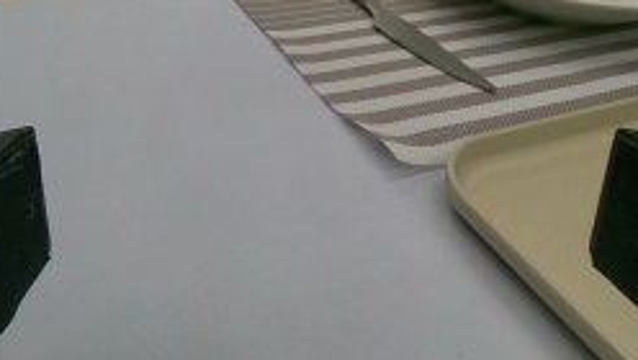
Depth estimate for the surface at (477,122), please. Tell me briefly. Looks like 0.282 m.
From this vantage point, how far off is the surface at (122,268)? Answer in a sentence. It's roughly 0.190 m from the lens.
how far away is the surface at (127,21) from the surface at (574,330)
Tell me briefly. 0.297 m or so.
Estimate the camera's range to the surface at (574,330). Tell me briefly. About 0.181 m.
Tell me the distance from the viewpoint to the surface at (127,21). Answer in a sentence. I'd estimate 0.343 m.
